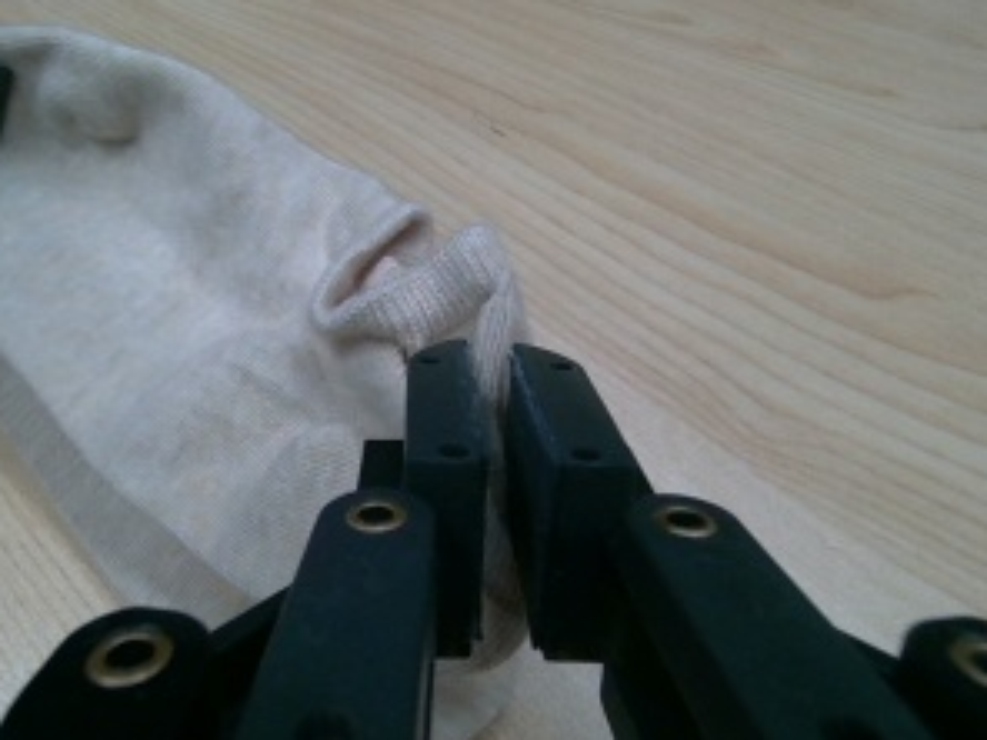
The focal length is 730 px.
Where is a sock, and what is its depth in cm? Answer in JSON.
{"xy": [201, 288], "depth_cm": 14.7}
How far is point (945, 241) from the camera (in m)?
0.212
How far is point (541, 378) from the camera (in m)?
0.094
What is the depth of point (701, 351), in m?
0.187
